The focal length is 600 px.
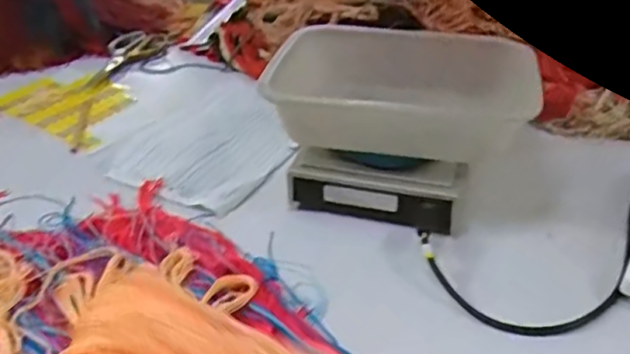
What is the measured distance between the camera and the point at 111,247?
597mm

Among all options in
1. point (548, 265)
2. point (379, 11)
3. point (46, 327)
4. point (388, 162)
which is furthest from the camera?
point (379, 11)

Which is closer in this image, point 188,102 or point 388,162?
point 388,162

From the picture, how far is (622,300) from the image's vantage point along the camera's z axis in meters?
0.56

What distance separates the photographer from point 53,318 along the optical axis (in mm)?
548

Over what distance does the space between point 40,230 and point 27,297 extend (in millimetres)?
112

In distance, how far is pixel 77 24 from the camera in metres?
1.06

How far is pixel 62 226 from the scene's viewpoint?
67.0 cm

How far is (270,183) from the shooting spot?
2.322 feet

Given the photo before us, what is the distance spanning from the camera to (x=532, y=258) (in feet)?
2.00

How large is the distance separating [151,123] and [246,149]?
0.551 feet

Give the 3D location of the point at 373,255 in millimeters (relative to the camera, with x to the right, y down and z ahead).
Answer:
(60, 80, 616)

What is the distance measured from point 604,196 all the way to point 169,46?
741 millimetres

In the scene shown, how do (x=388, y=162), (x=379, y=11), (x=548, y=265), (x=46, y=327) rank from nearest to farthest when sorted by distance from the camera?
(x=46, y=327) → (x=548, y=265) → (x=388, y=162) → (x=379, y=11)

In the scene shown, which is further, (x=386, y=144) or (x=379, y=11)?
(x=379, y=11)

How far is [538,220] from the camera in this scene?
65.3 centimetres

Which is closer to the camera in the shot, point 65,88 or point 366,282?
point 366,282

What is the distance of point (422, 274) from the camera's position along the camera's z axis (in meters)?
0.61

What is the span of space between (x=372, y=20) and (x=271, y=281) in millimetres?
464

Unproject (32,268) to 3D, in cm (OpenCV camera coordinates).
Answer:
(-27.4, 8.8, 58.6)

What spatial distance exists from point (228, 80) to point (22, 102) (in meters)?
0.31

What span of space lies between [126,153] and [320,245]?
1.000ft

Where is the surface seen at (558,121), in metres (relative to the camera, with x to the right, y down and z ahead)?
(0.312, -0.071, 0.774)
